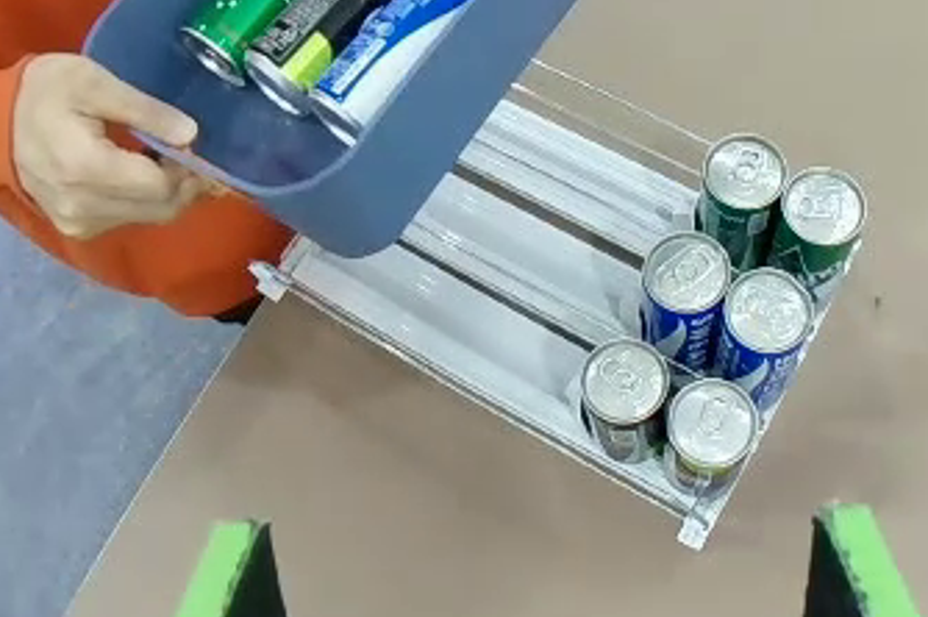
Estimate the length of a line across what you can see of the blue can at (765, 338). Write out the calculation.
Actual span ≈ 4.7 cm
Edge pixels: (723, 321), (798, 351)
Span in pixels = √((798 - 723)² + (351 - 321)²) = 81 px
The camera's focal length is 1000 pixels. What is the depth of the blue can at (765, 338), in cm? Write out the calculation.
Depth = focal length × actual span / span in pixels = 1000 × 4.7 / 81 = 58.0 cm
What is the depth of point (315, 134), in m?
0.534
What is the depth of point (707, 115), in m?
0.780
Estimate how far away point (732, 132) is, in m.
0.772
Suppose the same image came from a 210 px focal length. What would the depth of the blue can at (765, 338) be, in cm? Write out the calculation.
Depth = focal length × actual span / span in pixels = 210 × 4.7 / 81 = 12.2 cm
